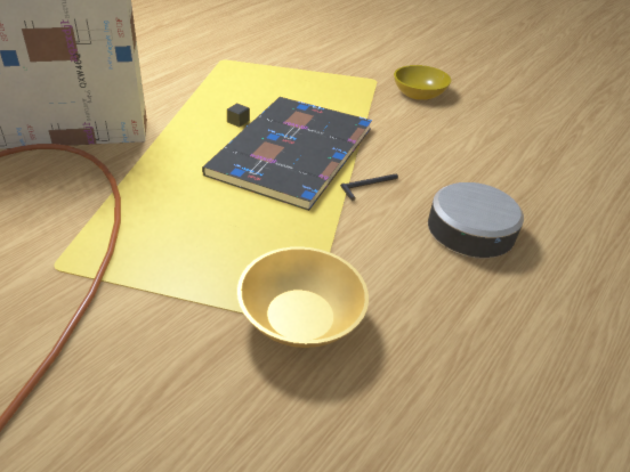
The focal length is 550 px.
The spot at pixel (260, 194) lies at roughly 23.7 inches from the camera.
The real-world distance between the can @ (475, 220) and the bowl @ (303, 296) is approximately 7.2 inches.
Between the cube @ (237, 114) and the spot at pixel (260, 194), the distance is 5.8 inches.
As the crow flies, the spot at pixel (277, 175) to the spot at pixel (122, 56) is 8.6 inches.
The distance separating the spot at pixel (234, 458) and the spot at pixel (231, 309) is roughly 5.2 inches.
